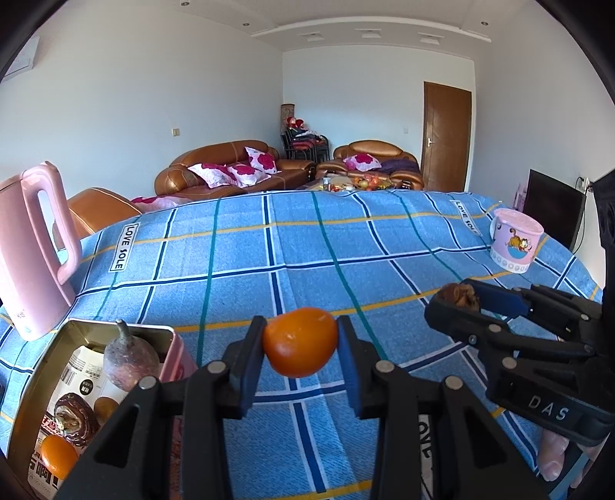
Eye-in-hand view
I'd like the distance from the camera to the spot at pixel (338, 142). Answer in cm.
378.6 cm

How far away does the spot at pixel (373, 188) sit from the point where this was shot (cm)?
178.9 cm

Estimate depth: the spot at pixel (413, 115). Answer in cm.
308.1 cm

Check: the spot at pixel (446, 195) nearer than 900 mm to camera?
yes

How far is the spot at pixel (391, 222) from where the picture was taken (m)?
0.350 m

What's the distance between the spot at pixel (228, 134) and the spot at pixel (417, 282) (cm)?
332.1 cm

